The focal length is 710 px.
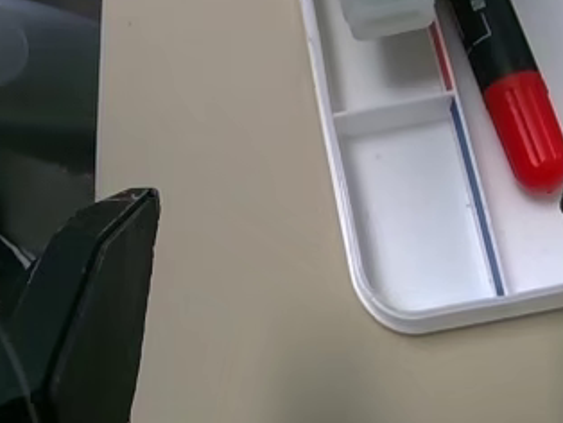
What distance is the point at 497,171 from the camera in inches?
7.93

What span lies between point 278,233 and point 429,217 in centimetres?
4.4

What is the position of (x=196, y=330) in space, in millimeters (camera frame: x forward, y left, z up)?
(204, 24, -34)

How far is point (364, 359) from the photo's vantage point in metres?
0.20

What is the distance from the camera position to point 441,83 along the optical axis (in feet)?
0.69

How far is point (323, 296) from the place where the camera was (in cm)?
20.2

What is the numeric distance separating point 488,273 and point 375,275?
31mm

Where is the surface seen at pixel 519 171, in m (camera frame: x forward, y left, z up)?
(0.195, -0.066, 0.011)

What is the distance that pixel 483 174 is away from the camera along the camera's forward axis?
7.95 inches

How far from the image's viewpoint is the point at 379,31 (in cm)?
19.7

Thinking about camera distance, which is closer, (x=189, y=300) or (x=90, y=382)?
(x=90, y=382)

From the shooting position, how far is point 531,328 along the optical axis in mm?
190

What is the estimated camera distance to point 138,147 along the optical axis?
22.5 cm

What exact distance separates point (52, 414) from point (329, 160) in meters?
0.14

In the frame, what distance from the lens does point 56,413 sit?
8.0 cm

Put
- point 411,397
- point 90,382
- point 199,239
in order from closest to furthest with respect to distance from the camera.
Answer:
1. point 90,382
2. point 411,397
3. point 199,239

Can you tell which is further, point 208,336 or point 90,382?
point 208,336

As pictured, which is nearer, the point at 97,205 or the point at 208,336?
the point at 97,205

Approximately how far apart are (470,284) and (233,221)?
0.07 meters

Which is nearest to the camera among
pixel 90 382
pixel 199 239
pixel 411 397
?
pixel 90 382

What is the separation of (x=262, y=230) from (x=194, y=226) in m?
0.02

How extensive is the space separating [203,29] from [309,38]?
0.126ft

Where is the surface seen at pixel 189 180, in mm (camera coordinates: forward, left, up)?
(219, 28, 10)
